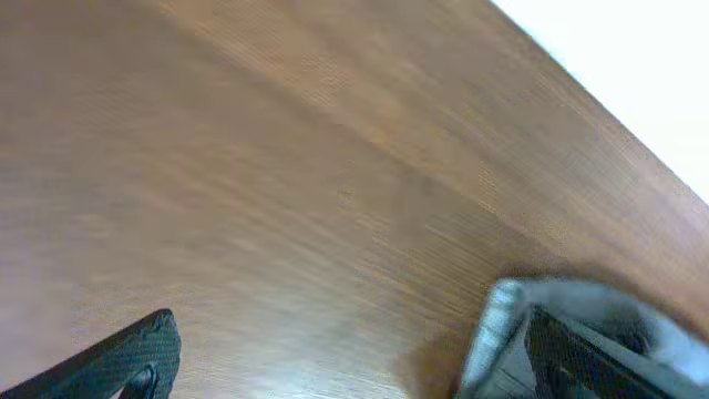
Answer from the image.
how much do we shift the wrist sideways to center the fingers on the cloth at <500, 326>
Answer:
Right: 4.9 inches
What is the forward (approach-axis) distance from the jaw tips to the cloth at <500, 326>?
Answer:
About 6.3 inches
